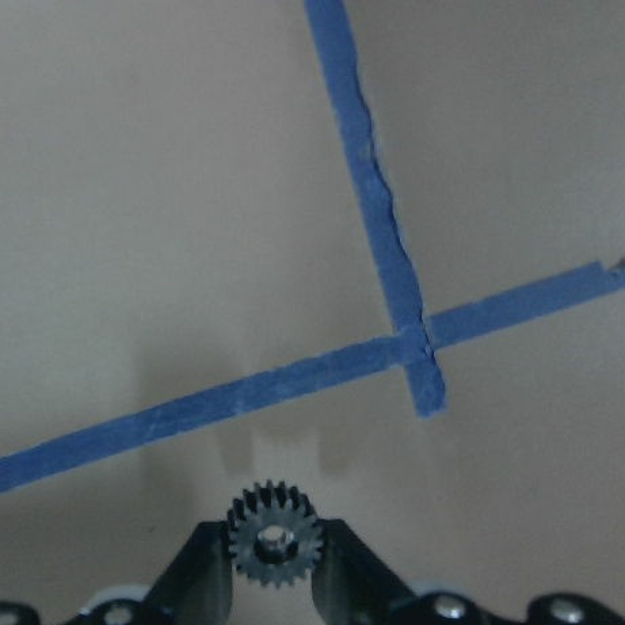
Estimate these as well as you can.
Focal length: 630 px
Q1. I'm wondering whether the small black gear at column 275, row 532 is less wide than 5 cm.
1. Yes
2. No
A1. 1. Yes

